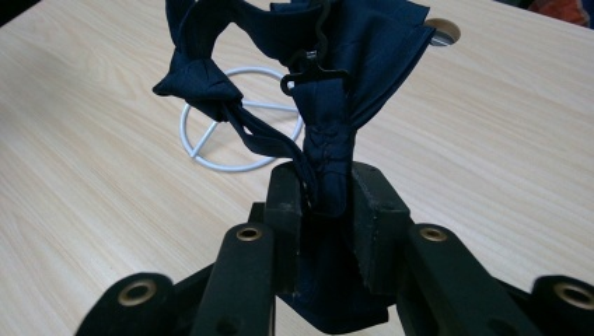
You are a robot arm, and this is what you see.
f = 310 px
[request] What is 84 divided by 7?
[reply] 84 divided by 7 is 12.
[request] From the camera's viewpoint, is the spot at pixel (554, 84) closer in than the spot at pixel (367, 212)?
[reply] Nope.
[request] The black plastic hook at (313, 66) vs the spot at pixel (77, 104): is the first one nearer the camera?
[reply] Yep.
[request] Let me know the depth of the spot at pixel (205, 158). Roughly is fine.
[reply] ~31 centimetres.
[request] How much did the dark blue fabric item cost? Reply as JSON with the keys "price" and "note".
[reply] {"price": null, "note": "The photo doesn't show what it cost, so I can't tell."}
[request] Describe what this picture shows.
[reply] A black gripper is holding a piece of dark blue fabric with a black clip on it, above a light wood-grain table where a white ring-shaped object is lying.
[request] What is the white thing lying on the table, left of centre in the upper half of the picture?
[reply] A white ring with spokes
